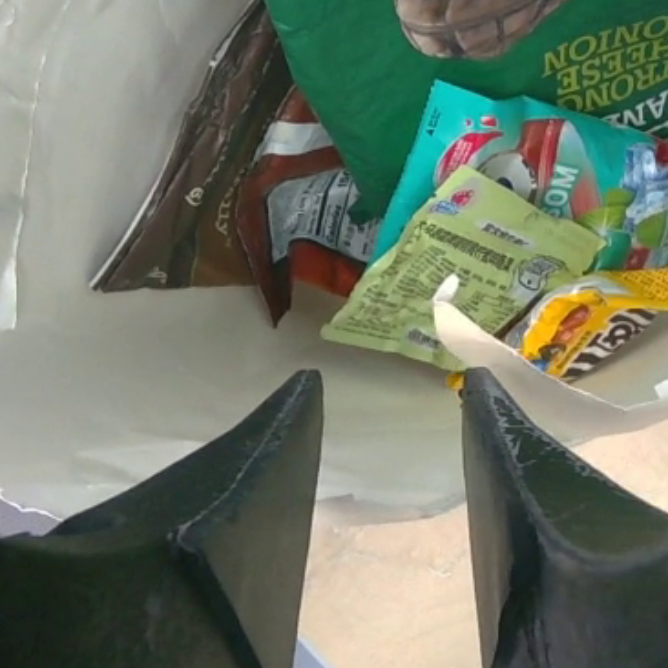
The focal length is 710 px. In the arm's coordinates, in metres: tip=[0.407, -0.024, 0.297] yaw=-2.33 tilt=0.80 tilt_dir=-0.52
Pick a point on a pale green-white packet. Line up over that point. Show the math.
Pale green-white packet: at (459, 267)
Where the gripper would land: (496, 298)
Gap right in the image: about -0.013 m
Gap up in the image: about 0.014 m
Image right, in the arm's axes = (cos(yaw), sin(yaw)) = (cos(-2.33), sin(-2.33)) = (-0.688, -0.725)
Image up, in the arm's axes = (-sin(yaw), cos(yaw)) = (0.725, -0.688)
Move = gap right * image right + gap up * image up = -0.013 * (-0.688, -0.725) + 0.014 * (0.725, -0.688) = (0.019, 0.000) m
Goal = tip + move = (0.407, -0.024) + (0.019, 0.000) = (0.426, -0.024) m
Length of the move = sqrt(0.019^2 + 0.000^2) = 0.019 m
Already lined up (within 0.02 m)? 0.019 < 0.02, so yes
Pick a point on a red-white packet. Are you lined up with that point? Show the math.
Red-white packet: at (313, 212)
Where the gripper would land: (496, 298)
Gap right in the image: about -0.092 m
Gap up in the image: about 0.037 m
Image right, in the arm's axes = (cos(yaw), sin(yaw)) = (cos(-2.33), sin(-2.33)) = (-0.688, -0.725)
Image up, in the arm's axes = (-sin(yaw), cos(yaw)) = (0.725, -0.688)
Move = gap right * image right + gap up * image up = -0.092 * (-0.688, -0.725) + 0.037 * (0.725, -0.688) = (0.090, 0.041) m
Goal = tip + move = (0.407, -0.024) + (0.090, 0.041) = (0.497, 0.017) m
Length of the move = sqrt(0.090^2 + 0.041^2) = 0.099 m
Lined up (within 0.02 m)? 0.099 >= 0.02, so no
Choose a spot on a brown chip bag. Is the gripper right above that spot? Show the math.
Brown chip bag: at (203, 203)
Where the gripper would land: (496, 298)
Gap right in the image: about -0.103 m
Gap up in the image: about 0.040 m
Image right, in the arm's axes = (cos(yaw), sin(yaw)) = (cos(-2.33), sin(-2.33)) = (-0.688, -0.725)
Image up, in the arm's axes = (-sin(yaw), cos(yaw)) = (0.725, -0.688)
Move = gap right * image right + gap up * image up = -0.103 * (-0.688, -0.725) + 0.040 * (0.725, -0.688) = (0.100, 0.047) m
Goal = tip + move = (0.407, -0.024) + (0.100, 0.047) = (0.507, 0.023) m
Length of the move = sqrt(0.100^2 + 0.047^2) = 0.110 m
Lined up (within 0.02 m)? 0.110 >= 0.02, so no
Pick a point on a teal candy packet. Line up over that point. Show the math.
Teal candy packet: at (586, 176)
Where the gripper would land: (496, 298)
Gap right in the image: about 0.037 m
Gap up in the image: about 0.052 m
Image right, in the arm's axes = (cos(yaw), sin(yaw)) = (cos(-2.33), sin(-2.33)) = (-0.688, -0.725)
Image up, in the arm's axes = (-sin(yaw), cos(yaw)) = (0.725, -0.688)
Move = gap right * image right + gap up * image up = 0.037 * (-0.688, -0.725) + 0.052 * (0.725, -0.688) = (0.012, -0.063) m
Goal = tip + move = (0.407, -0.024) + (0.012, -0.063) = (0.419, -0.087) m
Length of the move = sqrt(0.012^2 + (-0.063)^2) = 0.064 m
Already lined up (within 0.02 m)? 0.064 >= 0.02, so no
